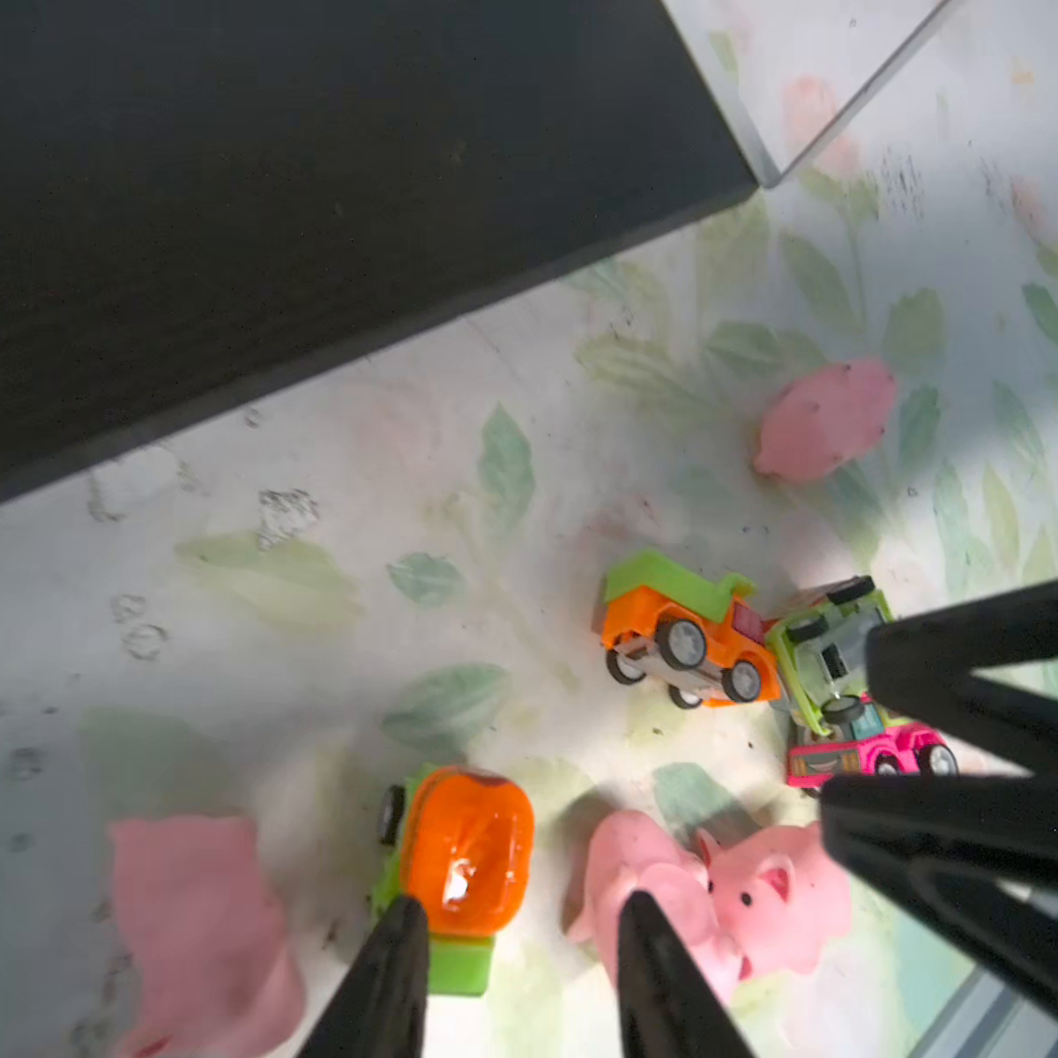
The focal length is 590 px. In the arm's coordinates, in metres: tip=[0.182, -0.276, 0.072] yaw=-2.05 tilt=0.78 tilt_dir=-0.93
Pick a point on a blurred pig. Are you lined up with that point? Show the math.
Blurred pig: at (201, 933)
Spot straight below the gripper: (471, 866)
Gap right in the image ≈ -0.048 m
Gap up in the image ≈ -0.008 m
Image right, in the arm's axes = (cos(yaw), sin(yaw)) = (cos(-2.05), sin(-2.05)) = (-0.461, -0.887)
Image up, in the arm's axes = (-sin(yaw), cos(yaw)) = (0.887, -0.461)
Move = gap right · image right + gap up · image up = -0.048 · (-0.461, -0.887) + (-0.008) · (0.887, -0.461) = (0.015, 0.046) m
Goal = tip + move = (0.182, -0.276) + (0.015, 0.046) = (0.197, -0.230) m
Distance to move = √(0.015² + 0.046²) = 0.048 m
Lined up (within 0.02 m)? 0.048 ≥ 0.02, so no
